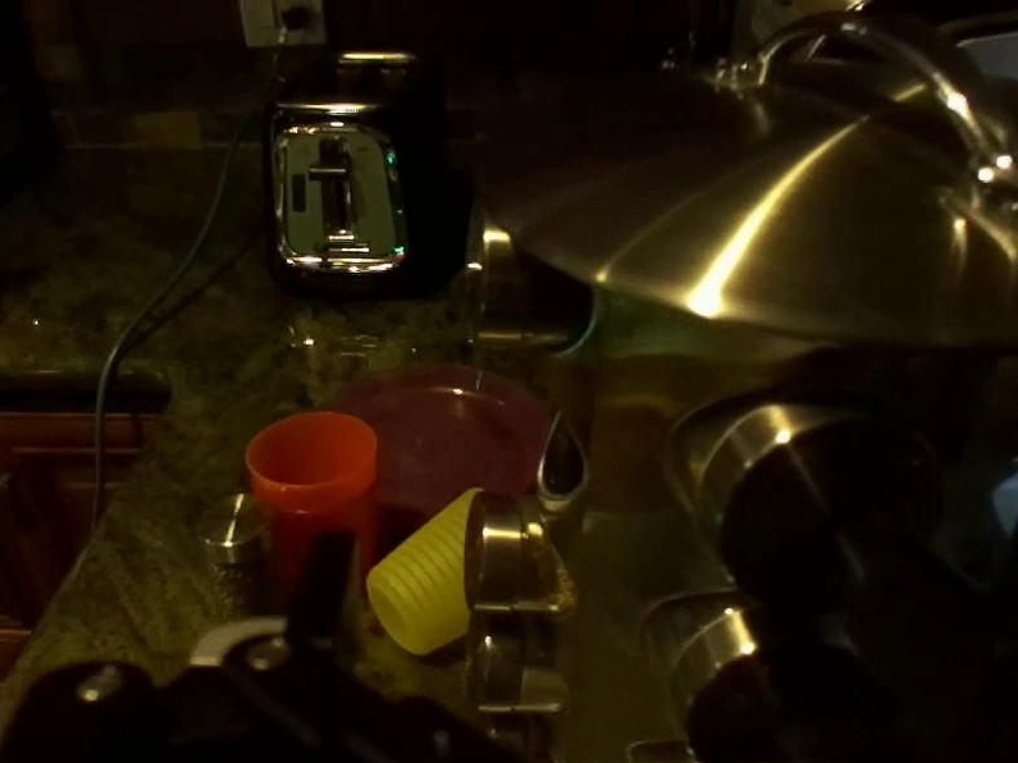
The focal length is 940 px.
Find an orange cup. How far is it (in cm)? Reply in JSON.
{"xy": [313, 452], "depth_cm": 56.6}
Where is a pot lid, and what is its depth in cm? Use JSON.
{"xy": [864, 202], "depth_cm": 18.9}
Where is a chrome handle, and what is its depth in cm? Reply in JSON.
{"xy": [899, 40], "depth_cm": 21.1}
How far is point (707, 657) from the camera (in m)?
0.208
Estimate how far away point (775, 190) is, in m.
0.196
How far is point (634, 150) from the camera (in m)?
0.224
